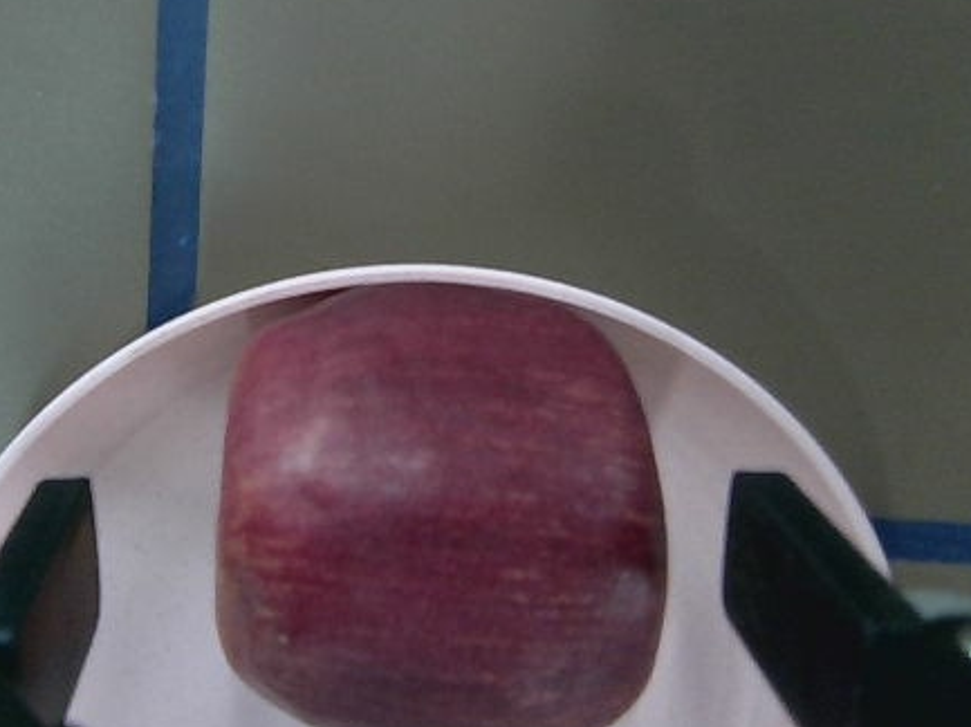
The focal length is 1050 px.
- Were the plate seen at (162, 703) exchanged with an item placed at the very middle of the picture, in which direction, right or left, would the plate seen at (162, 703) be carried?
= right
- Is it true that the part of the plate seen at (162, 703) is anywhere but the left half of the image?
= no
